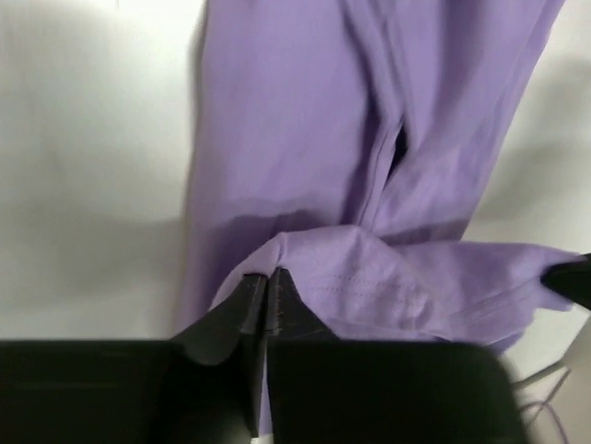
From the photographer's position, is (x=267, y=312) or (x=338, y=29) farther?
(x=338, y=29)

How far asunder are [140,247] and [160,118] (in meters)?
0.057

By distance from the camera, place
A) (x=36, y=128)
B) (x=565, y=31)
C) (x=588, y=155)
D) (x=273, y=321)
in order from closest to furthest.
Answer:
(x=273, y=321), (x=36, y=128), (x=565, y=31), (x=588, y=155)

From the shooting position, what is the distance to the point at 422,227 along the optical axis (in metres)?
0.253

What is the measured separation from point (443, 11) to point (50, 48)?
165 millimetres

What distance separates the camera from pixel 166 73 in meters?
0.144

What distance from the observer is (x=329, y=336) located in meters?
0.081

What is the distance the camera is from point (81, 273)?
0.163 m

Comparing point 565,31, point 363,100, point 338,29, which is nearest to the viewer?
point 338,29

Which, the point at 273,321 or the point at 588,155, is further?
the point at 588,155

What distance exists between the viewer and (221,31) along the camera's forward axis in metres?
0.143

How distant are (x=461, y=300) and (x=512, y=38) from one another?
0.462 ft

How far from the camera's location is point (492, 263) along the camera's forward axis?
234 mm

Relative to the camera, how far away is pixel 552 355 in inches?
25.50

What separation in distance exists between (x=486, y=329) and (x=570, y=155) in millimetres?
197

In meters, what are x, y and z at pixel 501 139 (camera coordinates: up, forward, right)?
(0.052, 0.253, 0.130)

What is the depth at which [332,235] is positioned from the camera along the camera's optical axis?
0.192 m

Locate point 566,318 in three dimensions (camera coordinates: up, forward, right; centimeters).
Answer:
(-14.1, 57.9, 39.7)

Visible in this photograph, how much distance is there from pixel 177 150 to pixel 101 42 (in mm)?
46

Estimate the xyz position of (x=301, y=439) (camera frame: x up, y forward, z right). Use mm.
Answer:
(-16, 28, 0)

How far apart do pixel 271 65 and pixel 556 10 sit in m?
0.177

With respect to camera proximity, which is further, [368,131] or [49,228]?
[368,131]

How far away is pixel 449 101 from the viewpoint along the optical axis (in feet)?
0.670
